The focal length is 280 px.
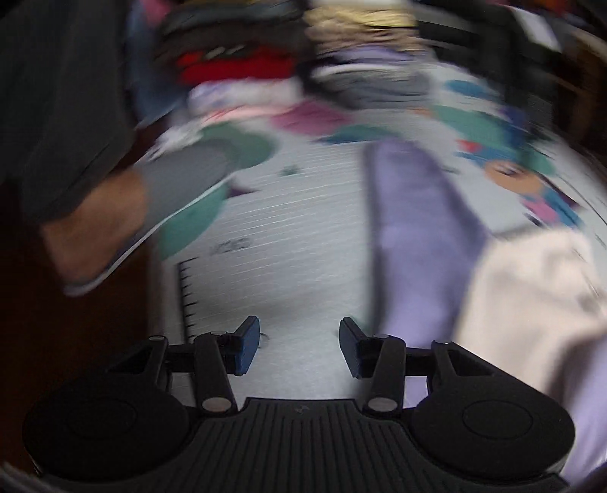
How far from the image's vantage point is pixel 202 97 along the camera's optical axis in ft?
1.369

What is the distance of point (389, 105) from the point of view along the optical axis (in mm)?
524

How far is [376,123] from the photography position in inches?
18.43

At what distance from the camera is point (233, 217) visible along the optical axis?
29.4 cm

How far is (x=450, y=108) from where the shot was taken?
1.927 feet

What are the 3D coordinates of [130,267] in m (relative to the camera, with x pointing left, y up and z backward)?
(0.173, -0.013, -0.255)

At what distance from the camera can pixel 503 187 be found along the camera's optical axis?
0.352 meters

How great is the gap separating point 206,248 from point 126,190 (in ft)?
0.342

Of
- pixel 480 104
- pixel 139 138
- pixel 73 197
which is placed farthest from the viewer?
pixel 480 104

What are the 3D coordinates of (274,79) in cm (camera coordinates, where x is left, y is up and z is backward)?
(4.3, 31.0, -42.7)

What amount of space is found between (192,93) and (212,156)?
0.192 m

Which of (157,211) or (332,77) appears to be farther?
(332,77)

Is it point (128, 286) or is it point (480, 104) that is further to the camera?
point (480, 104)

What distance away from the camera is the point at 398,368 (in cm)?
7.2

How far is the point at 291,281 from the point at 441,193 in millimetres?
234

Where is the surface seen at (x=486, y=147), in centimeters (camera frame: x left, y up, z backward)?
(-37.9, 21.8, -44.6)

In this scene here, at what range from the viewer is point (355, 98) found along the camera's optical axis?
0.492 m

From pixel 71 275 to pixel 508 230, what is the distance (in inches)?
20.11

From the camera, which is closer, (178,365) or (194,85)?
(178,365)

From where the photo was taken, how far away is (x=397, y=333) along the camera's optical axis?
8.14 inches

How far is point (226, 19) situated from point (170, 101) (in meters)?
0.253

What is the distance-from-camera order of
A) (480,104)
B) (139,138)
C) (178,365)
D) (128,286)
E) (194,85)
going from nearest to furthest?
(178,365), (128,286), (194,85), (139,138), (480,104)

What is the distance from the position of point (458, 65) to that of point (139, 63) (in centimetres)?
55.7
